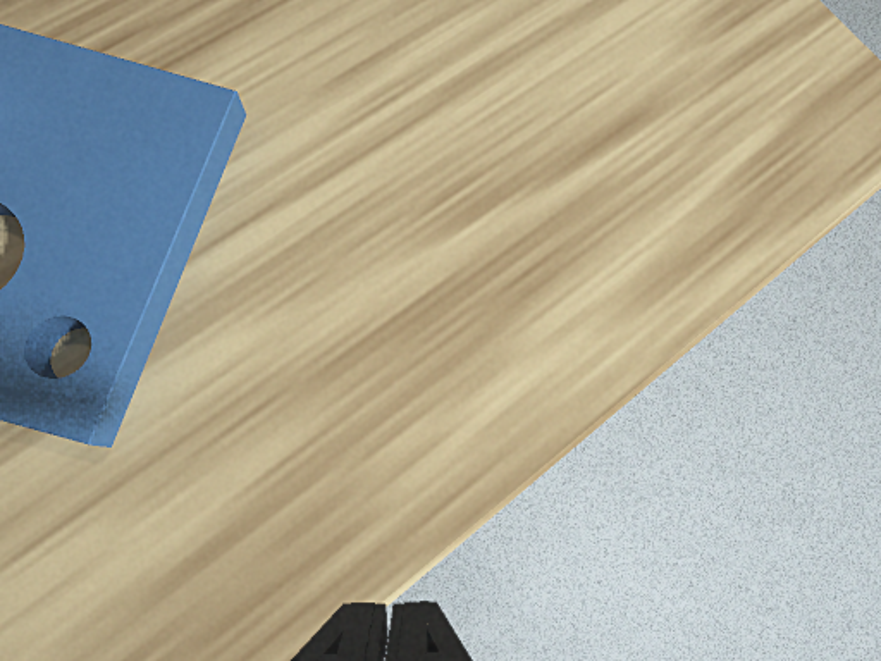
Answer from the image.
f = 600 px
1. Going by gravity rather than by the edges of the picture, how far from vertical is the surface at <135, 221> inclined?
Roughly 90 deg.
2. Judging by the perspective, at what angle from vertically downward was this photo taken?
Roughly 15 deg.
